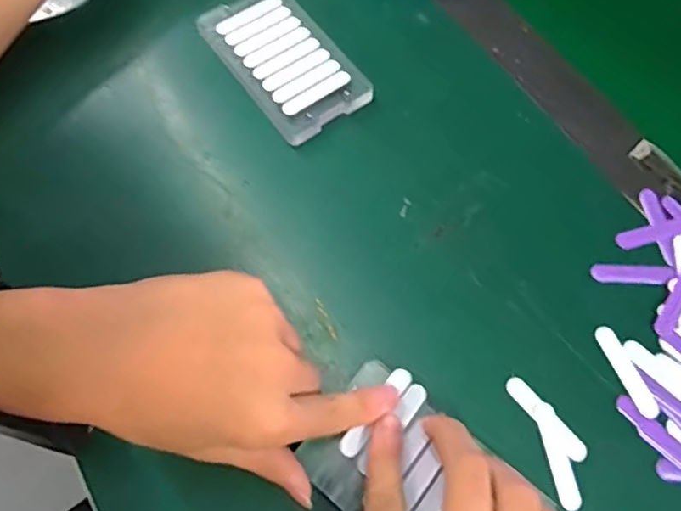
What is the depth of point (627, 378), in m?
0.328
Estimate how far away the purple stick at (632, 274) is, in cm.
35.6
